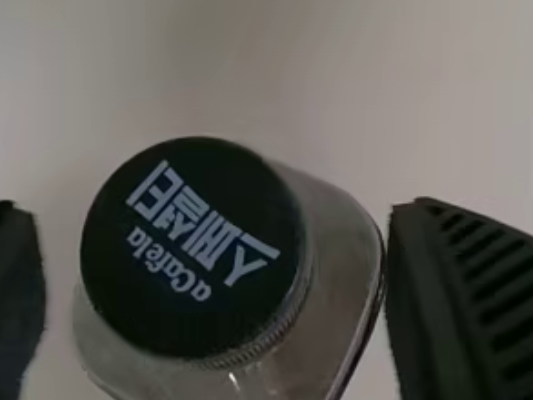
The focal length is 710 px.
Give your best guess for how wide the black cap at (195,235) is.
0.037 m.
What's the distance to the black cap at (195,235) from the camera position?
0.119 m.
